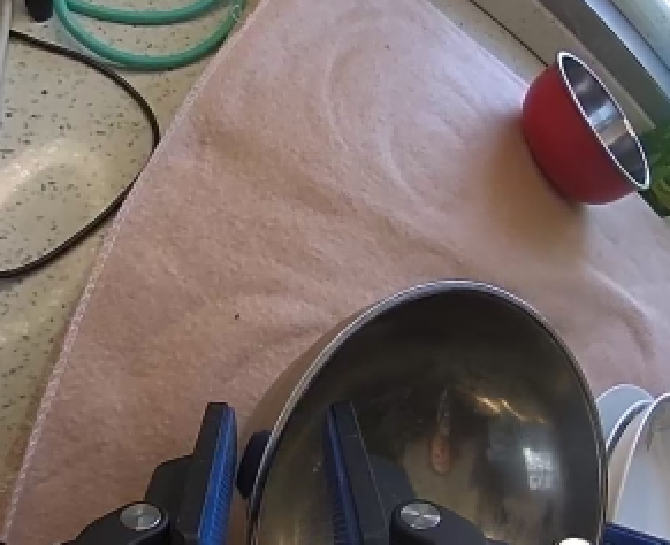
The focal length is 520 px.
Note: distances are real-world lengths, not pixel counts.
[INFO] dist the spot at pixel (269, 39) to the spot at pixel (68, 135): 10.7 cm
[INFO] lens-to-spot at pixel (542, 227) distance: 31.3 cm
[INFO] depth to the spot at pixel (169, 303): 17.6 cm
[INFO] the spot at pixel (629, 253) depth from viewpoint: 38.1 cm
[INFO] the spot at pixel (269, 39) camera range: 23.4 cm
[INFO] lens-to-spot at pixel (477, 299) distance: 16.1 cm
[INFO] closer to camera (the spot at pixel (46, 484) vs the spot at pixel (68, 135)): the spot at pixel (46, 484)
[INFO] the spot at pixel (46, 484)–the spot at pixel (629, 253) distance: 42.6 cm
